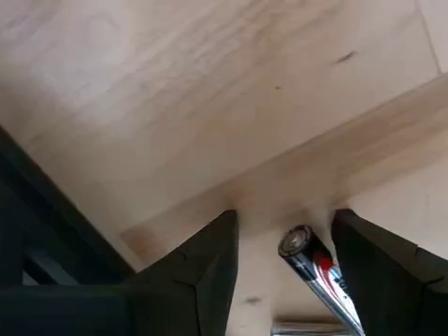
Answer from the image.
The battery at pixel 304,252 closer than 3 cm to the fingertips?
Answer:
Yes.
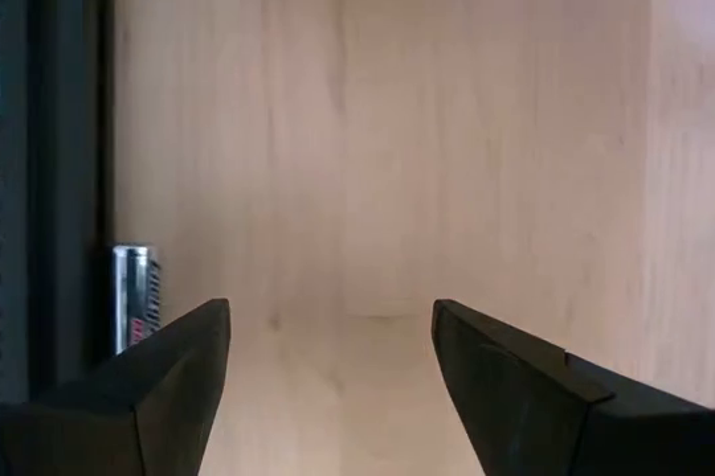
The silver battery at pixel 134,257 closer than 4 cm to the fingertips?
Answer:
No.
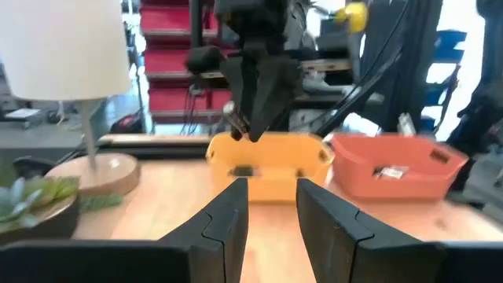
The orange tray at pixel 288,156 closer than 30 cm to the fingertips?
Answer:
No.
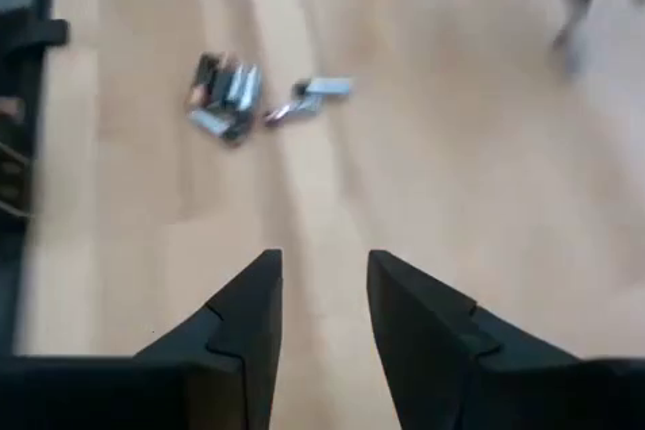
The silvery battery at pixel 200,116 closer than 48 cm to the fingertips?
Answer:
Yes.
